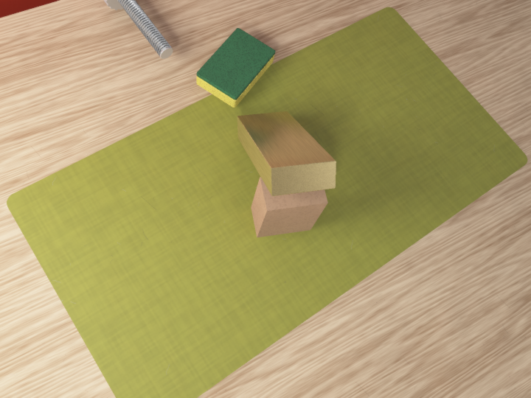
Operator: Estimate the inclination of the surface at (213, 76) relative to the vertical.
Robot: 90°
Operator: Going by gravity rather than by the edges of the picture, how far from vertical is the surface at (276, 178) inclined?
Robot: 43°
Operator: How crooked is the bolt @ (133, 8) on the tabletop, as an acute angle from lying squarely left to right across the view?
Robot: 54°
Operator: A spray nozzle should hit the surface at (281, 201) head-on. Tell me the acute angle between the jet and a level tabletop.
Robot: 90°
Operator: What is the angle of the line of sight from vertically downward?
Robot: 24°
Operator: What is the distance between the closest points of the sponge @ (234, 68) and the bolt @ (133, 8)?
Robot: 1.7 inches
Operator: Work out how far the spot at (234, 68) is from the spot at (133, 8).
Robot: 6.1 inches
